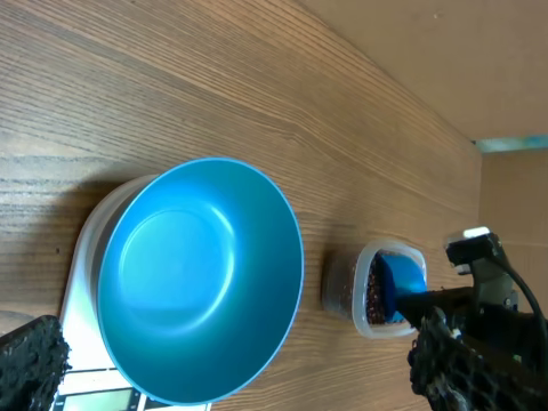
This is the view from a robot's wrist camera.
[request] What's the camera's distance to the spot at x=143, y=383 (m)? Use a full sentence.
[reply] As far as I can tell, the spot at x=143, y=383 is 0.217 meters from the camera.
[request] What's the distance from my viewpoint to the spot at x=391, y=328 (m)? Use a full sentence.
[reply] The camera is separated from the spot at x=391, y=328 by 0.475 meters.
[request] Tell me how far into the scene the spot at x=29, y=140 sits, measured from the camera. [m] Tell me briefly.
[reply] The spot at x=29, y=140 sits 0.257 meters from the camera.
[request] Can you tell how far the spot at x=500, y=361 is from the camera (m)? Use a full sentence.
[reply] The z-distance from the camera to the spot at x=500, y=361 is 0.074 meters.
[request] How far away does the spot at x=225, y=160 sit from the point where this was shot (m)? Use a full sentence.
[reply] The spot at x=225, y=160 lies at roughly 0.253 meters from the camera.
